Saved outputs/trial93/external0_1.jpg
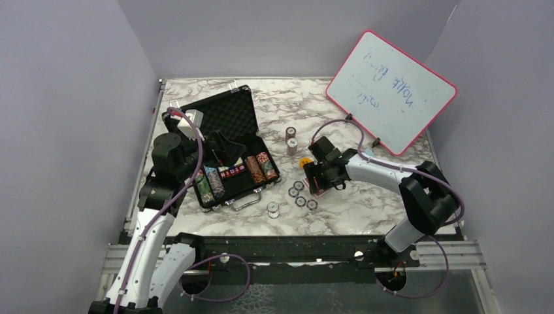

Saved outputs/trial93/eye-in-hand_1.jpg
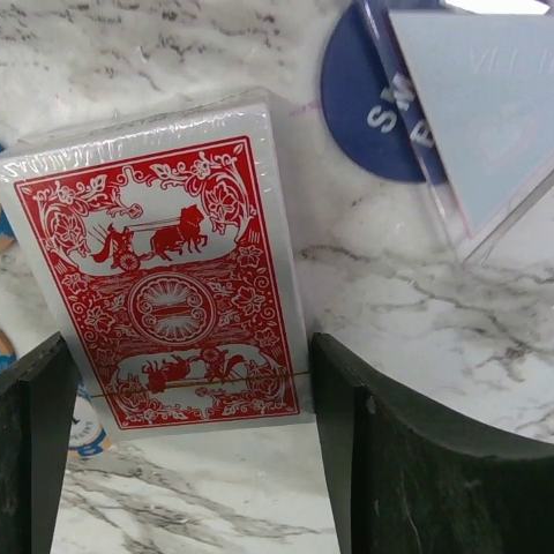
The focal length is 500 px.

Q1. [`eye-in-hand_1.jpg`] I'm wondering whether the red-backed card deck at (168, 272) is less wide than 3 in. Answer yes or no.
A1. Yes.

